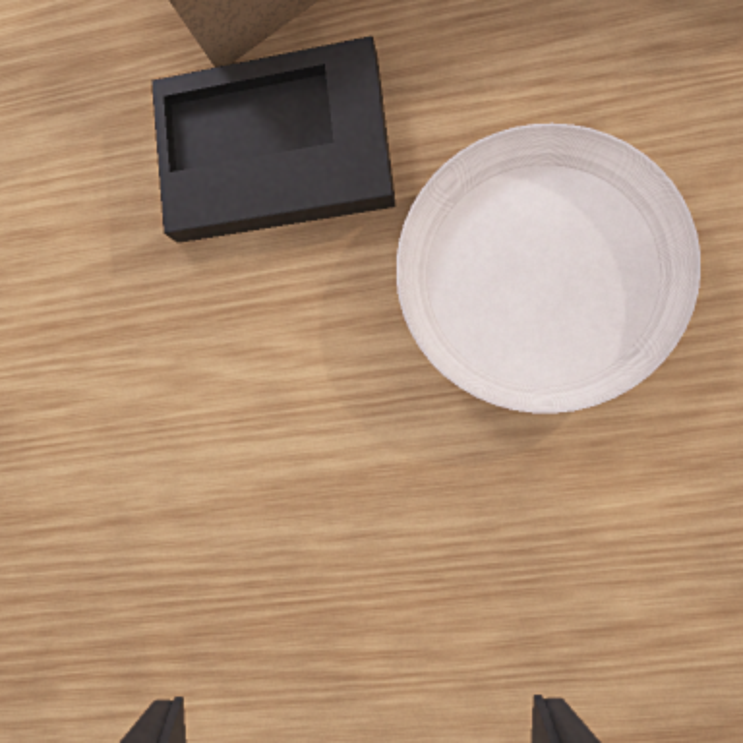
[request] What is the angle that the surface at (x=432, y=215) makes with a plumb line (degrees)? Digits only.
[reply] 38
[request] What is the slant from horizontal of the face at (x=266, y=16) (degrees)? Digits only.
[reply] 90
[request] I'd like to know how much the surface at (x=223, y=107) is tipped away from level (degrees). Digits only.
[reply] 0
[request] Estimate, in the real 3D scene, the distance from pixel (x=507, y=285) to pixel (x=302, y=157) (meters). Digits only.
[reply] 0.101
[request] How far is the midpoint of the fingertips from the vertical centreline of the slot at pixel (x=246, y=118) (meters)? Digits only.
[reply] 0.205
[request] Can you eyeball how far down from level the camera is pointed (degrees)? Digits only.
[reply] 80
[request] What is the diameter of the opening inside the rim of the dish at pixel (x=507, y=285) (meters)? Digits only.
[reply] 0.113
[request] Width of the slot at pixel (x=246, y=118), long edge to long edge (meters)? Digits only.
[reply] 0.035
